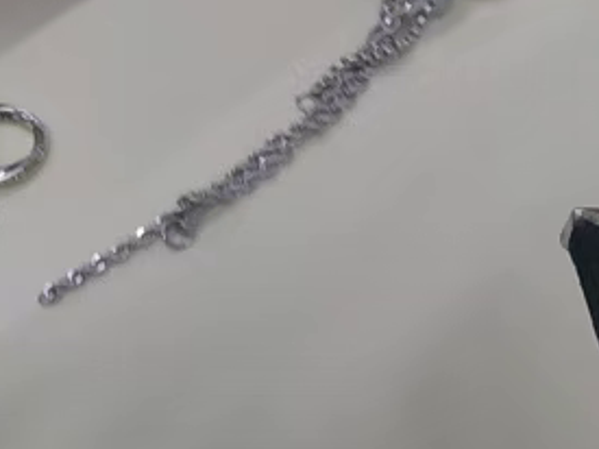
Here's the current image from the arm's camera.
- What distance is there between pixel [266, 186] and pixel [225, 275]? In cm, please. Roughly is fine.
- 2 centimetres
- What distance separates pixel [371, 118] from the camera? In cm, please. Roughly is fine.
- 17 centimetres
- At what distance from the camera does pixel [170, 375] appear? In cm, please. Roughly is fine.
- 14 centimetres
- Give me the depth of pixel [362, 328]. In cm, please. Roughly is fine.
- 15 centimetres
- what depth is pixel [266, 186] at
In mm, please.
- 164 millimetres
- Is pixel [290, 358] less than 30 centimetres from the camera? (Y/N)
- Y
